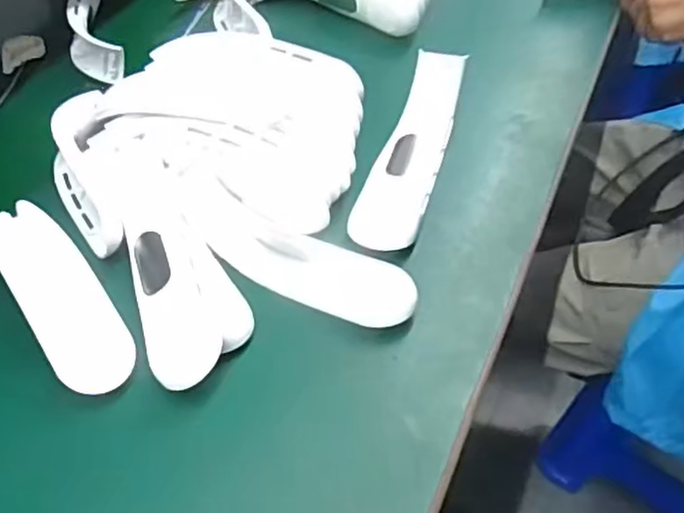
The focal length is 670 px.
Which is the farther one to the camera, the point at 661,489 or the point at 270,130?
the point at 661,489

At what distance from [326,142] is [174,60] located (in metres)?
0.192

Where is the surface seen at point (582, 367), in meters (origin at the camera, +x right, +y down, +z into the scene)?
(0.293, 0.142, 0.913)

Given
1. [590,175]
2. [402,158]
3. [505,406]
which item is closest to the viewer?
[402,158]

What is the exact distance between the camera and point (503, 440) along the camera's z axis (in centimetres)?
121.2

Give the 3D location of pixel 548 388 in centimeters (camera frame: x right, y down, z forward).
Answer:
(37.9, 25.3, 136.8)

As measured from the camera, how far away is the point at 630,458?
1.146 metres

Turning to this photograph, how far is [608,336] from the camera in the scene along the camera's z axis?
886mm

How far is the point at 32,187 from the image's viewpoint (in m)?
0.551

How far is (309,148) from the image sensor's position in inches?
20.66

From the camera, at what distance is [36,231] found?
450mm

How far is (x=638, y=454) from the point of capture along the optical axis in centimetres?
112.3

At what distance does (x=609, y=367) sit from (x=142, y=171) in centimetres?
64.4

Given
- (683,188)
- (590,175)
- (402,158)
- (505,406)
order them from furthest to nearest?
(505,406)
(590,175)
(683,188)
(402,158)

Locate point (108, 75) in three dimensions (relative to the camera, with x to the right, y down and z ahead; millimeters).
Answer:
(-246, -189, 676)

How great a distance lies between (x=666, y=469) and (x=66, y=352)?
38.25 inches

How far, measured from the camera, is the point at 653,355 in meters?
0.829

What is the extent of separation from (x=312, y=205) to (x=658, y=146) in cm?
65.0

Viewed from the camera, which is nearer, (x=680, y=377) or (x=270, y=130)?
(x=270, y=130)

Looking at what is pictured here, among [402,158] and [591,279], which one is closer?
[402,158]

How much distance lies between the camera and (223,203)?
1.643 feet

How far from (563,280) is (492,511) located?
48.6cm

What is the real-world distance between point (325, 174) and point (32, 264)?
225 millimetres
